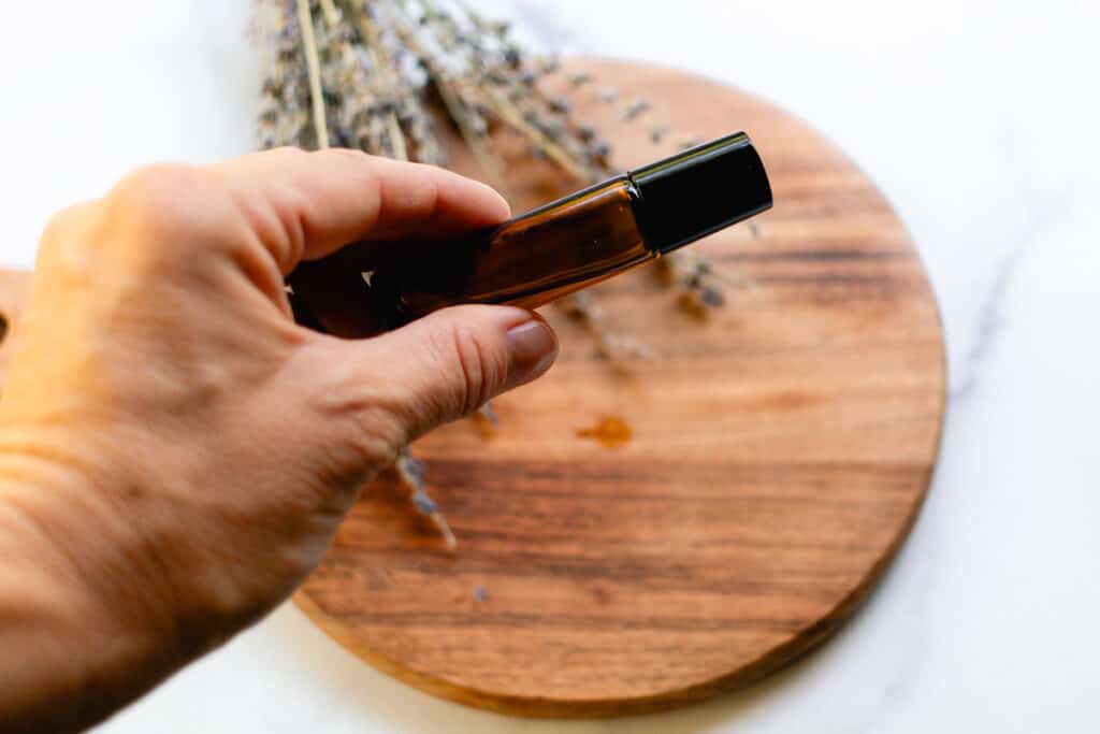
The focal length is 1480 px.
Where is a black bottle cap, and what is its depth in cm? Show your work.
Location: (699, 191)
Edges: (638, 220), (763, 163)
Size in pixels = √((763 - 638)² + (220 - 163)²) = 137 px
Actual size ≈ 2.2 cm
Depth = focal length × actual size / size in pixels = 1480 × 2.2 / 137 = 23.8 cm
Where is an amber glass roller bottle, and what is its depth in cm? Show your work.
Location: (539, 245)
Edges: (294, 315), (767, 176)
Size in pixels = √((767 - 294)² + (315 - 176)²) = 493 px
Actual size ≈ 8.1 cm
Depth = focal length × actual size / size in pixels = 1480 × 8.1 / 493 = 24.3 cm
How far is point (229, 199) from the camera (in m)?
0.224
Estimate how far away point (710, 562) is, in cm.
31.0
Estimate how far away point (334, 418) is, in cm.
22.6
